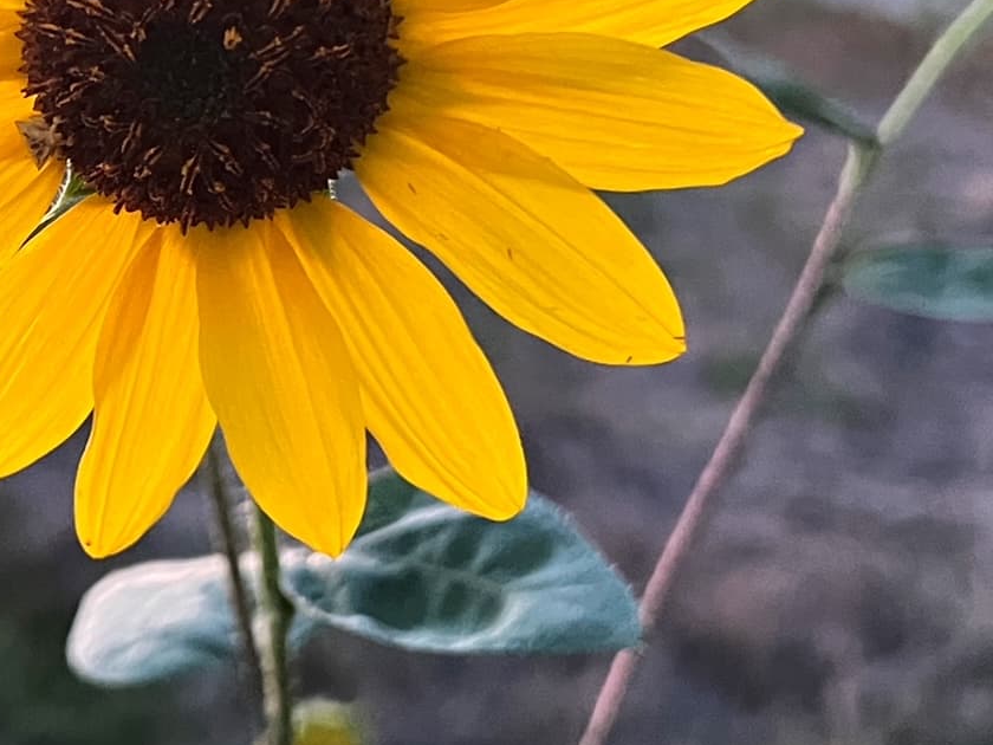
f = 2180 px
- Find the distance between the yellow sunflower petal at (x=605, y=108) and the camera. [cm]
= 17.3
- Find the distance between the small yellow sunflower at (x=226, y=32) and the camera. [cm]
= 18.5
- Find the distance between the flower disk florets at (x=209, y=46) and the camera. [cm]
= 18.7
- Find the distance between the spot at pixel (x=164, y=39) and the camera. [cm]
= 18.7
